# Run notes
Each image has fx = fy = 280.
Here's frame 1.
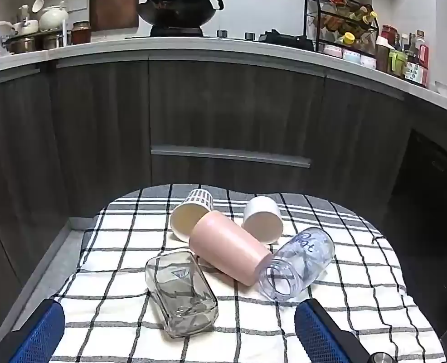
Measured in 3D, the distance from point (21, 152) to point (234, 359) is 0.852 meters.
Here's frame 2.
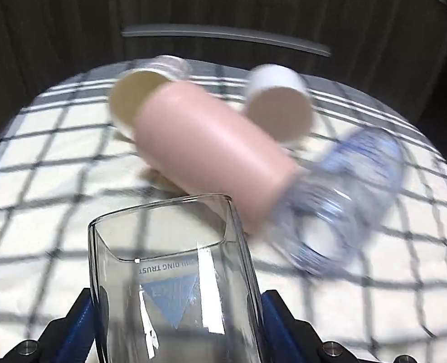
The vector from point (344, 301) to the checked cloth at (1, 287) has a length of 0.245 meters.
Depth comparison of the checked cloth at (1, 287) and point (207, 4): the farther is point (207, 4).
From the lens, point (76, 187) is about 0.204 meters away.
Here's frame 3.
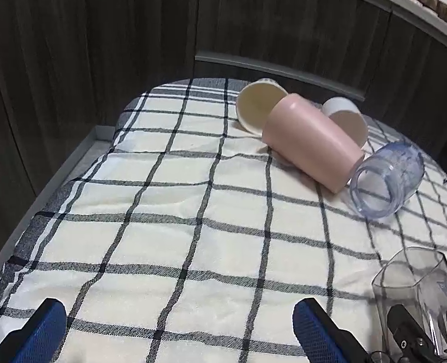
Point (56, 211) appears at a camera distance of 0.216 meters.
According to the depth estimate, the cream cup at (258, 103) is 0.348 meters from the camera.
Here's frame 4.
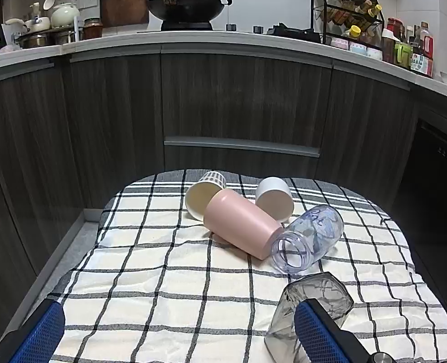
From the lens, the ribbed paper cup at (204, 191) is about 0.461 meters away.
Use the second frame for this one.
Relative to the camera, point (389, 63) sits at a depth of 0.725 meters.
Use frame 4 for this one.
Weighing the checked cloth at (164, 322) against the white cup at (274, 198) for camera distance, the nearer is the checked cloth.
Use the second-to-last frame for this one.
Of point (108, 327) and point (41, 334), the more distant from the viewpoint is point (108, 327).
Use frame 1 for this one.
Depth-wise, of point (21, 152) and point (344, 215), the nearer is point (344, 215).
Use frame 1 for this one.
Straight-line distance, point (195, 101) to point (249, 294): 0.710 meters.
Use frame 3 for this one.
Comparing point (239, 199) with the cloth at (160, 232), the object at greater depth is point (239, 199).
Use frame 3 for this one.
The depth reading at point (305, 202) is 0.283 meters.
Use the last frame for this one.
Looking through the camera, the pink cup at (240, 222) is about 0.395 meters away.
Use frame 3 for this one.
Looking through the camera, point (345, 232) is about 0.260 meters away.
